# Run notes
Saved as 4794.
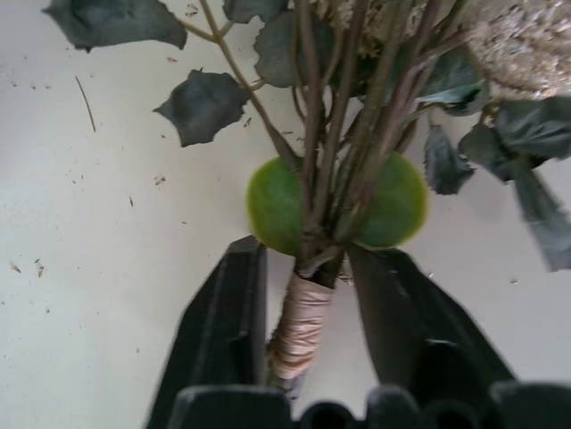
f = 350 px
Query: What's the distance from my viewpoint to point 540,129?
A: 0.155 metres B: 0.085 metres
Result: B: 0.085 metres
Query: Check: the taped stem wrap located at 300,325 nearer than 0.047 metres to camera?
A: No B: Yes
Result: A: No
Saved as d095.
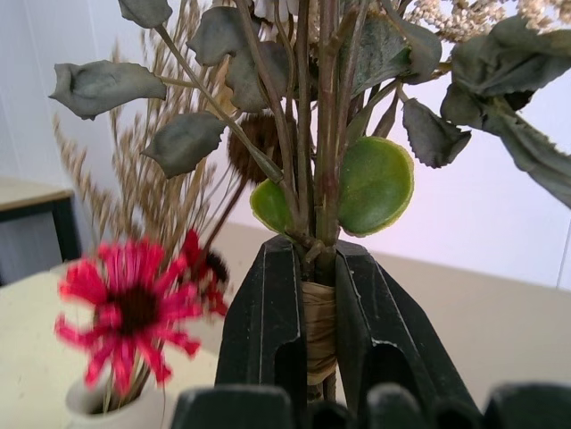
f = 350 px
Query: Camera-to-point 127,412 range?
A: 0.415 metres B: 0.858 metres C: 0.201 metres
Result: C: 0.201 metres
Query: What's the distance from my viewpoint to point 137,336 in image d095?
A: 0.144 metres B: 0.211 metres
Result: A: 0.144 metres
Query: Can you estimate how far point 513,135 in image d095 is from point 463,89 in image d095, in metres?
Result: 0.017 metres
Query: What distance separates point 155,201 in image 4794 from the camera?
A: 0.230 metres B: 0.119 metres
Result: B: 0.119 metres
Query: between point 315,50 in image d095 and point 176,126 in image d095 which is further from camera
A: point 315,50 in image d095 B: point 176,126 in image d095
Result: B: point 176,126 in image d095
